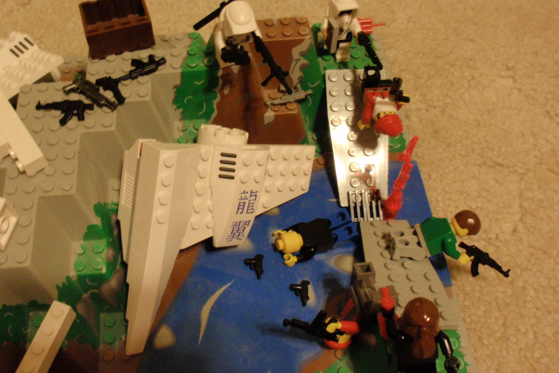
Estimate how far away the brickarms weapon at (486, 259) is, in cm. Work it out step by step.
Opposite edges: (461, 241), (506, 277)
Physical size ≈ 2.7 cm
Size in pixels = √((506 - 461)² + (277 - 241)²) = 58 px
Focal length ≈ 600 px
Depth = focal length · physical size / size in pixels = 600 · 2.7 / 58 = 27.9 cm
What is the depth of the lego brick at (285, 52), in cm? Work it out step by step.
Opposite edges: (293, 17), (293, 87)
Physical size ≈ 3.6 cm
Size in pixels = 87 - 17 = 70 px
Depth = focal length · physical size / size in pixels = 600 · 3.6 / 70 = 30.9 cm
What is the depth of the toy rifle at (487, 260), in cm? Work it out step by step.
Opposite edges: (461, 241), (506, 277)
Physical size ≈ 2.7 cm
Size in pixels = √((506 - 461)² + (277 - 241)²) = 58 px
Depth = focal length · physical size / size in pixels = 600 · 2.7 / 58 = 27.9 cm
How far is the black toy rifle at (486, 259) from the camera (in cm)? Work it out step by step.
Opposite edges: (461, 241), (507, 277)
Physical size ≈ 2.7 cm
Size in pixels = √((507 - 461)² + (277 - 241)²) = 58 px
Depth = focal length · physical size / size in pixels = 600 · 2.7 / 58 = 27.9 cm
